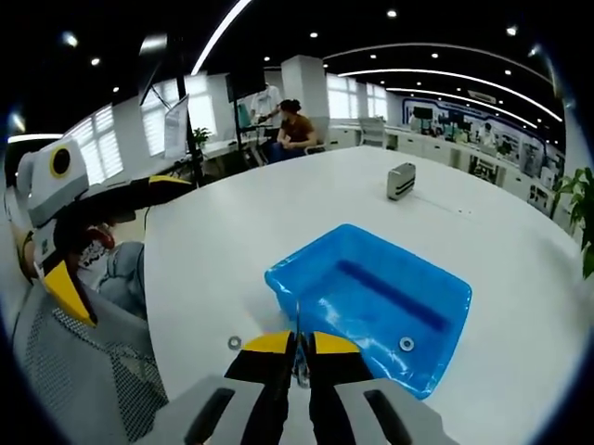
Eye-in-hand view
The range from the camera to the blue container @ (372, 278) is 21.9 centimetres.
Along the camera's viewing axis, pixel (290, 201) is 42.8 centimetres out.
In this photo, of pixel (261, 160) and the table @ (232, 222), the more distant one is pixel (261, 160).
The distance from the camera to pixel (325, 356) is 7.7 centimetres.
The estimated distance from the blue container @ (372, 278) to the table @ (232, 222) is 27.8 centimetres.
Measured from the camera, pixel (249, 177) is 63.0 centimetres away.
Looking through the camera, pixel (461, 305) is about 12.5 centimetres away.
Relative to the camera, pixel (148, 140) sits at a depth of 268.4 centimetres.
